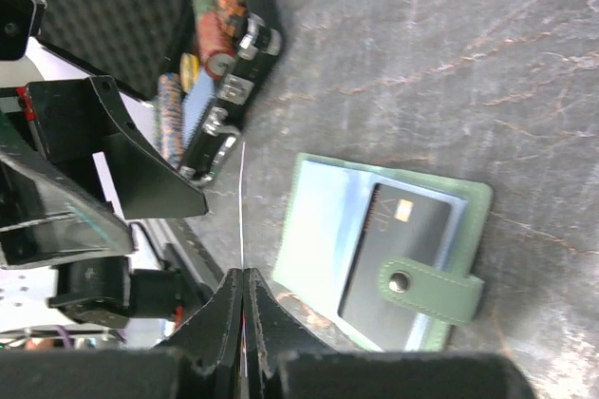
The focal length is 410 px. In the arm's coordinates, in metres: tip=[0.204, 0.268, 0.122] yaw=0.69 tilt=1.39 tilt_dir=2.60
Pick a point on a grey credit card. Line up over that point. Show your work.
Grey credit card: at (407, 220)
Spot straight below the gripper: (403, 291)
Gap right in the image ≈ -0.010 m
Gap up in the image ≈ 0.041 m
Image right, in the arm's axes = (cos(yaw), sin(yaw)) = (cos(0.69), sin(0.69)) = (0.771, 0.637)
Image up, in the arm's axes = (-sin(yaw), cos(yaw)) = (-0.637, 0.771)
Move = gap right · image right + gap up · image up = -0.010 · (0.771, 0.637) + 0.041 · (-0.637, 0.771) = (-0.034, 0.025) m
Goal = tip + move = (0.204, 0.268) + (-0.034, 0.025) = (0.170, 0.293) m
Length of the move = √((-0.034)² + 0.025²) = 0.042 m
Lined up before the move (within 0.02 m)? 0.042 ≥ 0.02, so no
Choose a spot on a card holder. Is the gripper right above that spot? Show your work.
Card holder: at (440, 294)
Spot straight below the gripper: (403, 291)
Gap right in the image ≈ 0.012 m
Gap up in the image ≈ -0.002 m
Image right, in the arm's axes = (cos(yaw), sin(yaw)) = (cos(0.69), sin(0.69)) = (0.771, 0.637)
Image up, in the arm's axes = (-sin(yaw), cos(yaw)) = (-0.637, 0.771)
Move = gap right · image right + gap up · image up = 0.012 · (0.771, 0.637) + (-0.002) · (-0.637, 0.771) = (0.011, 0.006) m
Goal = tip + move = (0.204, 0.268) + (0.011, 0.006) = (0.215, 0.274) m
Length of the move = √(0.011² + 0.006²) = 0.013 m
Lined up (within 0.02 m)? 0.013 < 0.02, so yes
